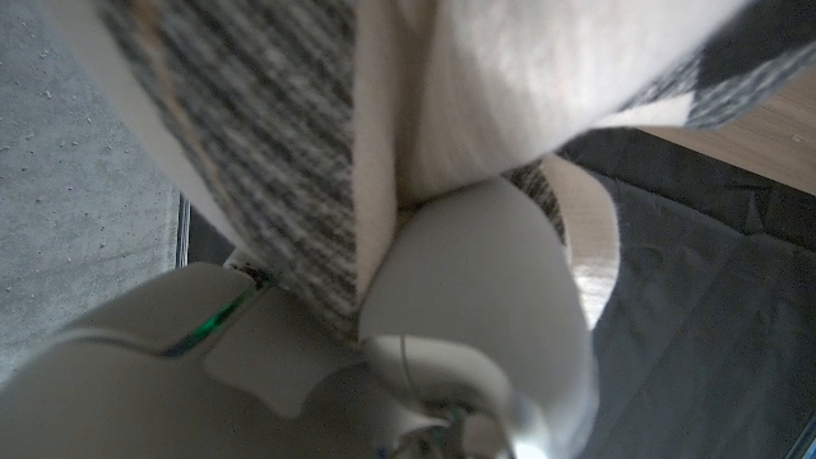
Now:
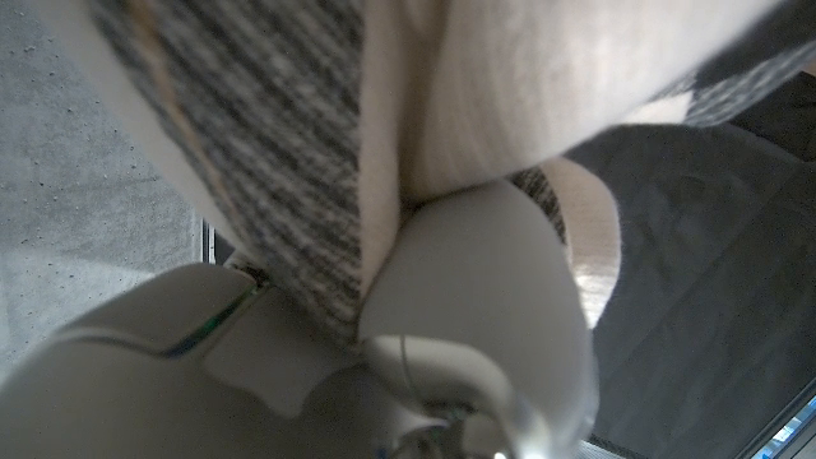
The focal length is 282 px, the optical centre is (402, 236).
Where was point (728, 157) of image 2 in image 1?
[679, 231]
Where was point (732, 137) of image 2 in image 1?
[678, 214]
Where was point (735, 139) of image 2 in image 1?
[681, 216]
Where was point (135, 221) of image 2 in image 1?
[99, 302]
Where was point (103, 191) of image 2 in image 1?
[66, 277]
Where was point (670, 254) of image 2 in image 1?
[640, 320]
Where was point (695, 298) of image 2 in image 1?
[670, 363]
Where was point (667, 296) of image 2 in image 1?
[643, 361]
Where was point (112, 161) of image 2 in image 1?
[80, 245]
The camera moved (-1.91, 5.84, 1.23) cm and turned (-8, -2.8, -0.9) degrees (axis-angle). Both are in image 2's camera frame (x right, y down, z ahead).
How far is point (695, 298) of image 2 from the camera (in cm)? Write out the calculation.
Match in image 1: (670, 363)
Lens distortion: small, but non-square pixels can throw off triangulation
Depth by eye ≈ 63.6 cm
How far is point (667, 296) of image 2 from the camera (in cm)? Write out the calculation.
Match in image 1: (643, 361)
Lens distortion: small, but non-square pixels can throw off triangulation
Depth by eye ≈ 64.7 cm
